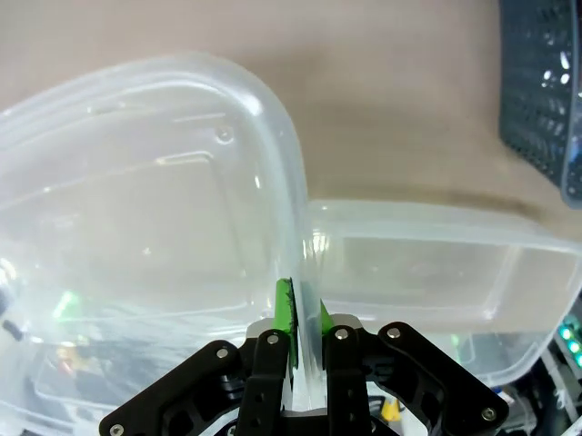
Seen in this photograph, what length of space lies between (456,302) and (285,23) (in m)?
0.38

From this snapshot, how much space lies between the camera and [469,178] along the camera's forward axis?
31.1 centimetres

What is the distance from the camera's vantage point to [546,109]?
0.636 feet

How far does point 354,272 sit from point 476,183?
6.72 inches

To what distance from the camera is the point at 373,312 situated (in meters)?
0.40

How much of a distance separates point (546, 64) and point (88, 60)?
16.84 inches

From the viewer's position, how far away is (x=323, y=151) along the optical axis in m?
0.31

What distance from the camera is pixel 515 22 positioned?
206 mm

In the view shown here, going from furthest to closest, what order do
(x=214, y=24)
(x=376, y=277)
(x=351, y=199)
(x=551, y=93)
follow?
1. (x=376, y=277)
2. (x=351, y=199)
3. (x=214, y=24)
4. (x=551, y=93)

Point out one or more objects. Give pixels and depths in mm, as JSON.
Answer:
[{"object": "basket", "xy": [546, 91], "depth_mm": 188}]

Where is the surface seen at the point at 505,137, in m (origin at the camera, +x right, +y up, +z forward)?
(0.215, 0.089, 0.276)

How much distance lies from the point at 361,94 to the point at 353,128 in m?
0.03

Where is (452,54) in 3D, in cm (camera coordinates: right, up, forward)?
(15.0, 16.0, 25.4)

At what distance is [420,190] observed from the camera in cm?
32.3

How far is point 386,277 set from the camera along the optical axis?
1.237 ft

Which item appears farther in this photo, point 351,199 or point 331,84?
point 351,199

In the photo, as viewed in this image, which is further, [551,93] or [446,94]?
[446,94]

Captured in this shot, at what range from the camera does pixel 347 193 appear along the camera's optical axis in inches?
13.00
